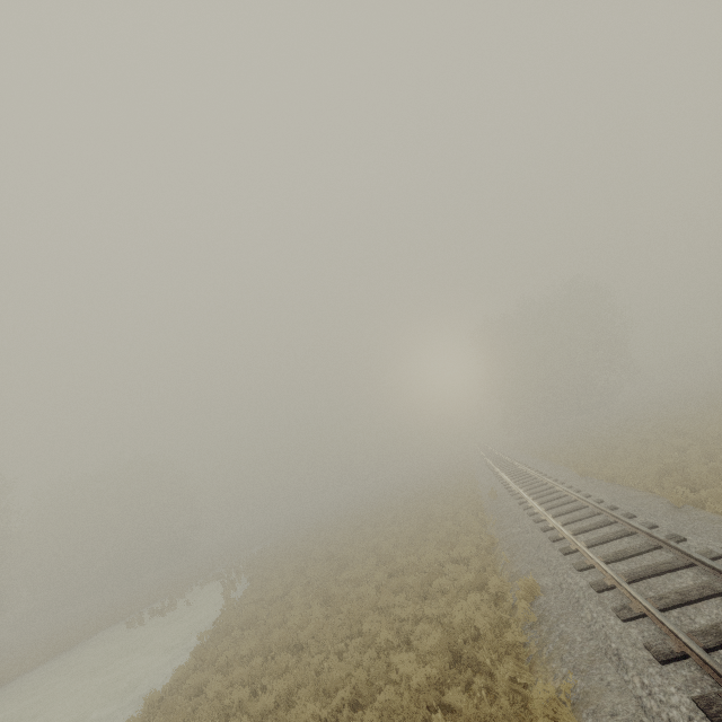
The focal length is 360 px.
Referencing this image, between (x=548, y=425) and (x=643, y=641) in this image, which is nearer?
(x=643, y=641)

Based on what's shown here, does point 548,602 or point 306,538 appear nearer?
point 548,602

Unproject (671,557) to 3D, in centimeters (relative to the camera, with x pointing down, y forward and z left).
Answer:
(423, 775, -667)

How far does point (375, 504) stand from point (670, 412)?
2931 centimetres

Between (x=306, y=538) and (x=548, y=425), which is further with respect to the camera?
(x=548, y=425)

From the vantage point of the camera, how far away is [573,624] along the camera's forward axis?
713 centimetres

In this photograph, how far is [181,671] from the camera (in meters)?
12.4

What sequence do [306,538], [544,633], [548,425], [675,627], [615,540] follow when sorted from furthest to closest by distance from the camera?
[548,425] > [306,538] > [615,540] > [544,633] > [675,627]

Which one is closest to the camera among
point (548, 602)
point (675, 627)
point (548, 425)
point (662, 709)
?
point (662, 709)

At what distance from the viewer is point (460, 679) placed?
292 inches

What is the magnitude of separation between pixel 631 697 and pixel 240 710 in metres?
8.64

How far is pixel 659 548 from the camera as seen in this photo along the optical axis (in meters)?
8.40

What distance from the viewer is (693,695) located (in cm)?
461

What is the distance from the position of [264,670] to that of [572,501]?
1227 cm

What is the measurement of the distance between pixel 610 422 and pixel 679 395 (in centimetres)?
913
